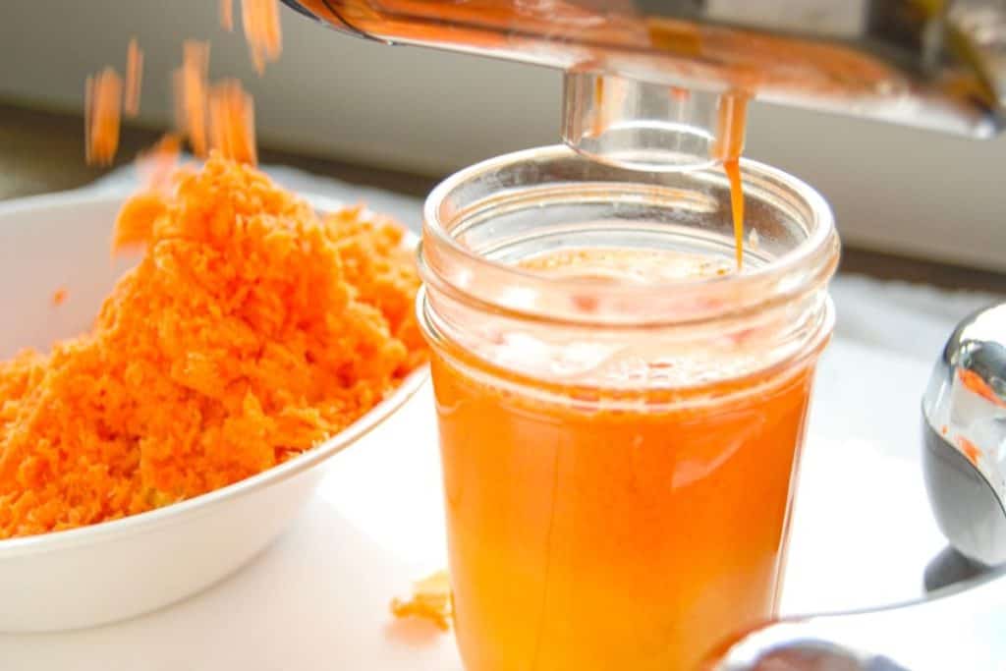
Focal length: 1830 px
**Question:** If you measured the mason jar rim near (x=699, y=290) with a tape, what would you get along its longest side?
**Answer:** Measured along its longest side, the mason jar rim near (x=699, y=290) is about 7.1cm.

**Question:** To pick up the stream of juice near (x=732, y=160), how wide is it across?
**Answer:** The true width of the stream of juice near (x=732, y=160) is 0.3cm.

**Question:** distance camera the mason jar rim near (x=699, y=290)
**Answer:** The distance between the camera and the mason jar rim near (x=699, y=290) comes out to 30.6cm.

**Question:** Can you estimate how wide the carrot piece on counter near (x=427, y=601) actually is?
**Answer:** The physical width of the carrot piece on counter near (x=427, y=601) comes out to 1.1cm.

